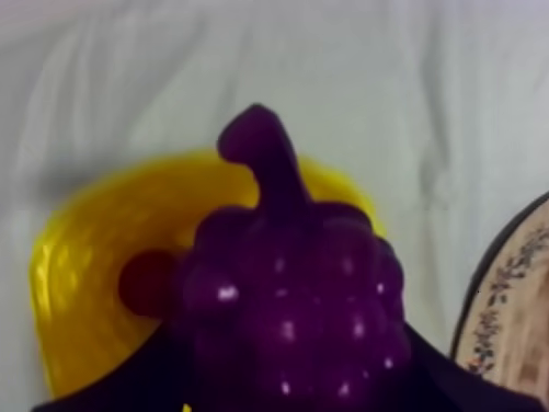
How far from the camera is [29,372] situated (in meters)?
0.32

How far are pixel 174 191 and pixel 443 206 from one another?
7.84 inches

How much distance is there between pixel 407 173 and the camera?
31.6 centimetres

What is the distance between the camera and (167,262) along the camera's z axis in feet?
0.93

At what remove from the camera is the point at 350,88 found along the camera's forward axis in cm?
32.8

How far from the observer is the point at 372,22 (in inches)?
13.10

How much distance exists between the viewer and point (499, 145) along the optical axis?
12.20 inches

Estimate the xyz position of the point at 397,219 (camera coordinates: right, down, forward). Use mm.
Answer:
(93, 10, 313)

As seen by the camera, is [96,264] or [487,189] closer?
[96,264]

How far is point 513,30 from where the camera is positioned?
0.32 meters

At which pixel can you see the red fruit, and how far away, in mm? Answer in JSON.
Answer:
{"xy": [144, 283], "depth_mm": 280}

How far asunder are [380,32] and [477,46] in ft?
0.29

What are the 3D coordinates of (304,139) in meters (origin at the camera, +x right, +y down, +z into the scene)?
(0.023, -0.051, 0.327)

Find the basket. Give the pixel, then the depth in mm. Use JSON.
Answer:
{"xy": [78, 274], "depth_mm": 248}

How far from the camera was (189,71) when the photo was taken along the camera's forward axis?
0.34 m

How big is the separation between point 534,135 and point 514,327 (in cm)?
16.0

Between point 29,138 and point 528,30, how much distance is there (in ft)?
1.58

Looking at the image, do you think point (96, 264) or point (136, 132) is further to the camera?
point (136, 132)
